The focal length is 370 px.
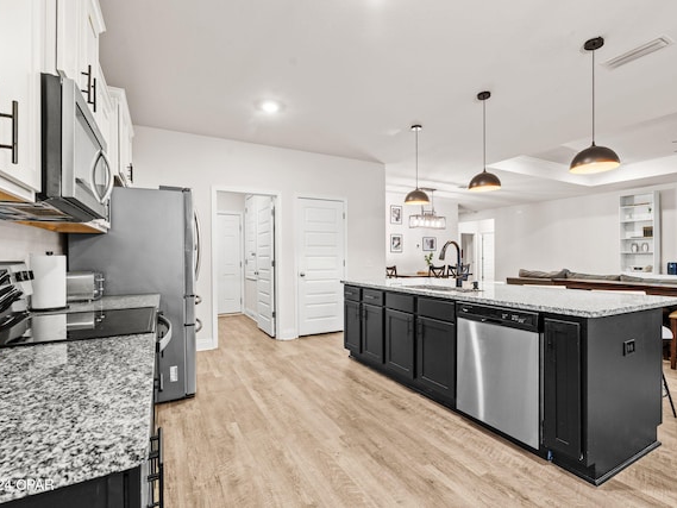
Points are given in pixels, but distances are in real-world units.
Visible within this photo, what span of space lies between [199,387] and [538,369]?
2.71 meters

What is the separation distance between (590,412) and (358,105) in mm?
3157

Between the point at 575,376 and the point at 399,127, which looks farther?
the point at 399,127

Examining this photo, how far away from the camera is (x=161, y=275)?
112 inches

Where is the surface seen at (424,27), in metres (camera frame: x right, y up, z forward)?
(0.58, 1.52, 2.45)

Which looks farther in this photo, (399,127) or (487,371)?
(399,127)

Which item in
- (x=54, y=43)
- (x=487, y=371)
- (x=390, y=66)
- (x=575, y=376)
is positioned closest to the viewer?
(x=54, y=43)

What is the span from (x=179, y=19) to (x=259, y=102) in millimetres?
1281

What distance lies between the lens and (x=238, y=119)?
13.4ft

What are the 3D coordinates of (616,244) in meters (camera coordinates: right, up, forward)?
(6.18, 0.21, 7.94)

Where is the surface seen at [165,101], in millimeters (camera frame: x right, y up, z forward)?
(-1681, 1487, 3628)

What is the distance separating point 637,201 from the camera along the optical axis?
7.77m

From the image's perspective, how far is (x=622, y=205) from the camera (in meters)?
7.90

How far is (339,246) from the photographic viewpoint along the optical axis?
5.52 meters

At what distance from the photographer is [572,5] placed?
2.19m

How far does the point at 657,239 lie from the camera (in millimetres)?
7263

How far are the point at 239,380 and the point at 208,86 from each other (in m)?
2.70

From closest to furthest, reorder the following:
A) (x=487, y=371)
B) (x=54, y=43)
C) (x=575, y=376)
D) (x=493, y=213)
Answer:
(x=54, y=43), (x=575, y=376), (x=487, y=371), (x=493, y=213)

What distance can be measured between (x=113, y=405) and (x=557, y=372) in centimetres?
202

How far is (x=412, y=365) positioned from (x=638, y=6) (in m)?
2.85

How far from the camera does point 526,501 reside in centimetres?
170

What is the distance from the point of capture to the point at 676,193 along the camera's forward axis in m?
7.10

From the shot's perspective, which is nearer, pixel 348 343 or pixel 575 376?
pixel 575 376
